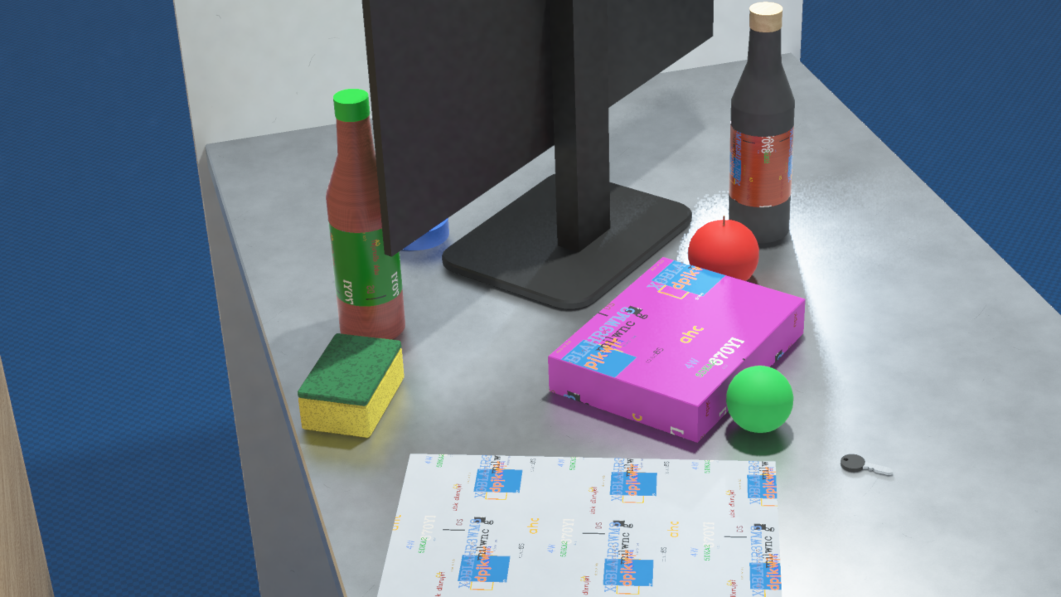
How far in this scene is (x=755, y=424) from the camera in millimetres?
1484

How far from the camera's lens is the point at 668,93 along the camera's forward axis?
2.068 metres

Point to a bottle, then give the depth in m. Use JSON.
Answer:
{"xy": [360, 229], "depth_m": 1.583}

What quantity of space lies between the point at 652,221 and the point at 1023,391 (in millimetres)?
418

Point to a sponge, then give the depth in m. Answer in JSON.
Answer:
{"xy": [351, 385], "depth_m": 1.521}

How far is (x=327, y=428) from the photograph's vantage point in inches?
60.09

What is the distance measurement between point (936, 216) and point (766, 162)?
200 mm

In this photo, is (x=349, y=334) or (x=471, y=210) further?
(x=471, y=210)

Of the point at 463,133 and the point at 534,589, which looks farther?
the point at 463,133

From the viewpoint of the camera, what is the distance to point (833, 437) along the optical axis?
150.1cm

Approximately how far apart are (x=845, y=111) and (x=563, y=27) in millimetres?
493

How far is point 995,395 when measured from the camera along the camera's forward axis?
1543 mm

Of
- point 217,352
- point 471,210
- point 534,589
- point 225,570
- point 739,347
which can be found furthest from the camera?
point 217,352

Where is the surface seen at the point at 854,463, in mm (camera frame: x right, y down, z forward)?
(259, 132, 1464)

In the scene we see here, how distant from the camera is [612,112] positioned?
203.2 cm

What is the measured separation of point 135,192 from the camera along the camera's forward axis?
3.493 metres

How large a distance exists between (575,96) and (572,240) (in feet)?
0.500

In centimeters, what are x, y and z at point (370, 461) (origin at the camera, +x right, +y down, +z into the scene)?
(-13.1, 13.3, 149.5)

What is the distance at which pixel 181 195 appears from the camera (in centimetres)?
347.8
